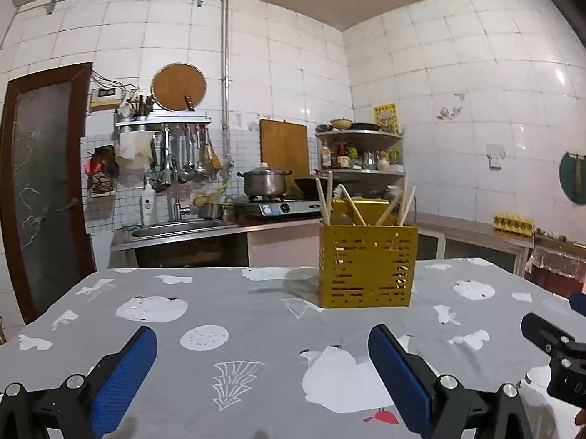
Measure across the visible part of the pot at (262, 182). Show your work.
True size: about 17.9 cm
Edges: (264, 164), (265, 195)
Size in pixels = sqrt((265 - 264)^2 + (195 - 164)^2) = 31 px
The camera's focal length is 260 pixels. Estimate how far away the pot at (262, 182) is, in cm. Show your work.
Depth = focal length * true size / size in pixels = 260 * 17.9 / 31 = 150.1 cm
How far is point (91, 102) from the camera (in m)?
1.090
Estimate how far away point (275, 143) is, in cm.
178.7
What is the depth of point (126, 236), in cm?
109.5
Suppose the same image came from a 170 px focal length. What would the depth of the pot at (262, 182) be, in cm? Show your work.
Depth = focal length * true size / size in pixels = 170 * 17.9 / 31 = 98.2 cm
